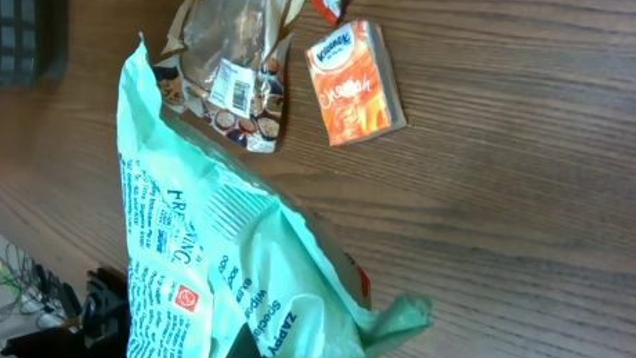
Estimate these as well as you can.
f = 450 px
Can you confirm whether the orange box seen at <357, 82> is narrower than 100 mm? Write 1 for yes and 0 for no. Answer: 1
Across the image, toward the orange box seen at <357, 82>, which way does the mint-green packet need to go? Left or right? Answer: right
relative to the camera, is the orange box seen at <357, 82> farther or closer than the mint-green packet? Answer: farther
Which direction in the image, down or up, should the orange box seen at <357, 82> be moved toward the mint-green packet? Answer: down
